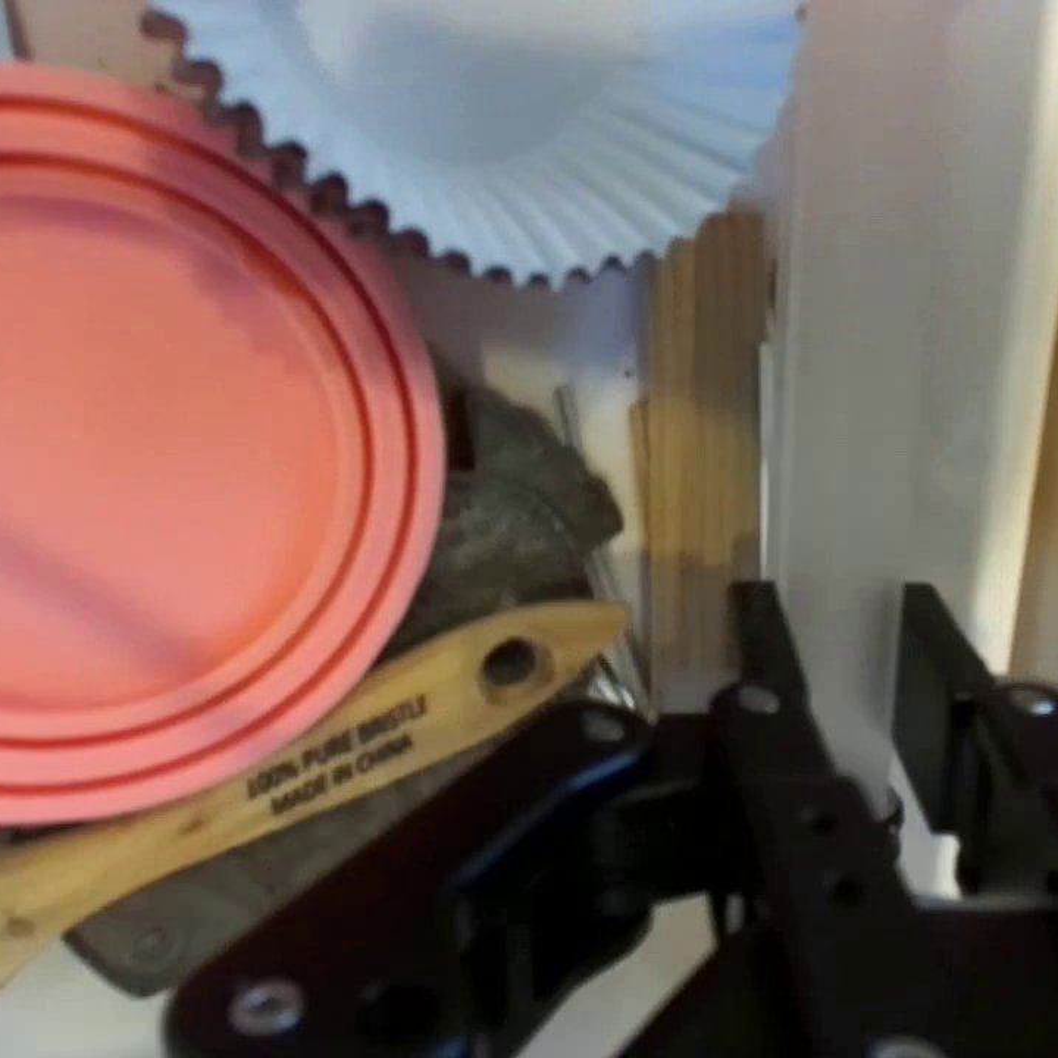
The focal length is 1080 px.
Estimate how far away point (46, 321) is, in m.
0.133
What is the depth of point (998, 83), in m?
0.152
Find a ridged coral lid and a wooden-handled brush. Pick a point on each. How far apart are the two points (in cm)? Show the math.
Ridged coral lid: pixel (50, 441), depth ≈ 13.8 cm
Wooden-handled brush: pixel (271, 800), depth ≈ 15.4 cm
Offset in the image plane ≈ 5.5 cm
Depth offset = 15.4 - 13.8 = 1.6 cm
Distance = √(offset in the image plane² + depth offset²) = √(5.5² + 1.6²) = 5.7 cm
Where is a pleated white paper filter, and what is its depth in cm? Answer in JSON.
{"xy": [509, 160], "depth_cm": 14.6}
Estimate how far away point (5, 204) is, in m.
0.127
